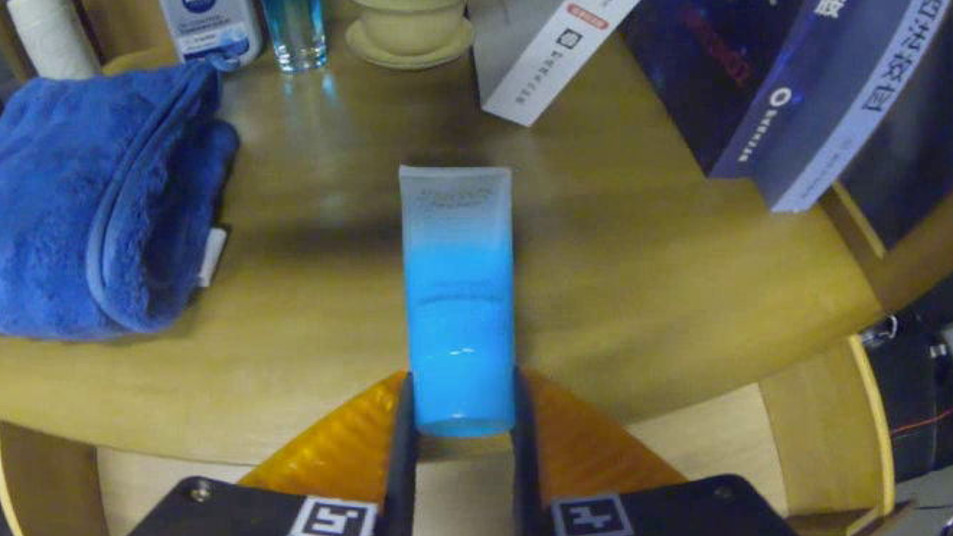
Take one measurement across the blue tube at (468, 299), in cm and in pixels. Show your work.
Actual span ≈ 3.4 cm
Edges: (405, 302), (512, 298)
Span in the image = √((512 − 405)² + (302 − 298)²) = 107 px
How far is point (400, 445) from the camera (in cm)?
9.7
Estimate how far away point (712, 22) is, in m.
0.224
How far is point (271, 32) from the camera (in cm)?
27.5
